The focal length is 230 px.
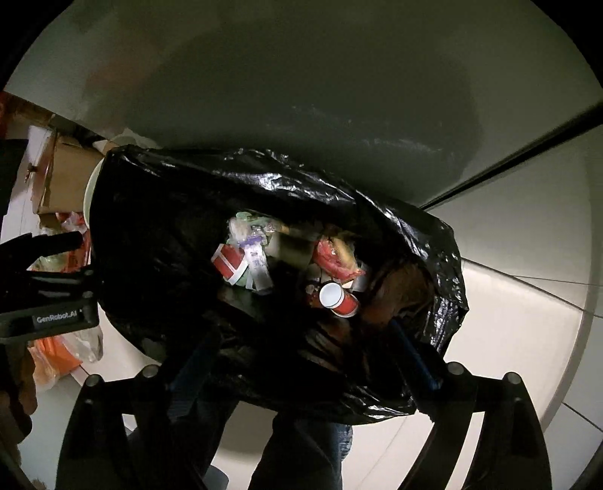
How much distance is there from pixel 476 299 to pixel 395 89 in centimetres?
62.3

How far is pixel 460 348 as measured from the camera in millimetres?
502

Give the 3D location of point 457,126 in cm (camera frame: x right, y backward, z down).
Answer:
(7.1, -7.6, -6.3)

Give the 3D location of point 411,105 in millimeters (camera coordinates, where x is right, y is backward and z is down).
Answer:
(47, -76, -68)

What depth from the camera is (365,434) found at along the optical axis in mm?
489

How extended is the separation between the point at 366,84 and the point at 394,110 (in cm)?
2.0

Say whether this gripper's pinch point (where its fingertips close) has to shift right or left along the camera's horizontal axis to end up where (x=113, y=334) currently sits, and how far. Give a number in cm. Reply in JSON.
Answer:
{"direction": "left", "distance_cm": 68.6}

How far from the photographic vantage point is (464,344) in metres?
0.500

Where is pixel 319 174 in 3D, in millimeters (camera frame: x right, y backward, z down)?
(11, -159, -62)

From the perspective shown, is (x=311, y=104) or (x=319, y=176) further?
(x=319, y=176)

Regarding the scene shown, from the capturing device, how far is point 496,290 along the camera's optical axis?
1.574ft

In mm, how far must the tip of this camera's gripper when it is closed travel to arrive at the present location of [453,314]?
139

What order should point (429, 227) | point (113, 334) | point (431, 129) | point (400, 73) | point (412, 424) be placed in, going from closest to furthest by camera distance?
point (400, 73) < point (431, 129) < point (429, 227) < point (412, 424) < point (113, 334)

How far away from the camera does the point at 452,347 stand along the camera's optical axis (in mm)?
507

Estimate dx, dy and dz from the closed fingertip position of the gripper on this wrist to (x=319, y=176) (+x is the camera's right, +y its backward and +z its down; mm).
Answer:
(10, -30, -98)

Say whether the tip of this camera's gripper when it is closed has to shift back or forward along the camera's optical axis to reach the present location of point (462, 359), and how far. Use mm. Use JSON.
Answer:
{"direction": "forward", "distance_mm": 371}

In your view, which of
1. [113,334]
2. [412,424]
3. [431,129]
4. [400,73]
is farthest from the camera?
[113,334]

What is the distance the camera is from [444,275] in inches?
6.29

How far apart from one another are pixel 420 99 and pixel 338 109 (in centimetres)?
4.1

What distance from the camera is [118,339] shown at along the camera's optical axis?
0.590 meters

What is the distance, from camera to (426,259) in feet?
0.506

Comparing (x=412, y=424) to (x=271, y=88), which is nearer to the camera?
(x=271, y=88)

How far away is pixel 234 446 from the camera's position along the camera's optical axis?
0.500m

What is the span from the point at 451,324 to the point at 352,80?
0.654ft

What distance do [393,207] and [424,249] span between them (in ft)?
0.128

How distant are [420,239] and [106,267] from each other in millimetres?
350
